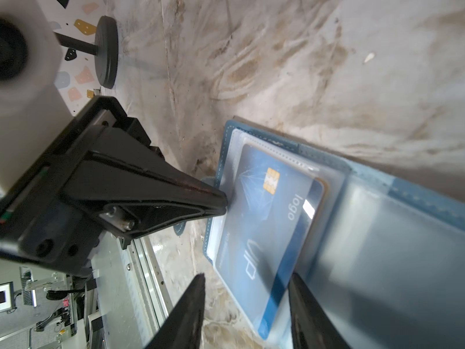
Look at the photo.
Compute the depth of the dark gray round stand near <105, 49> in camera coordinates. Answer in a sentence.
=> The range from the camera to the dark gray round stand near <105, 49> is 33.6 cm.
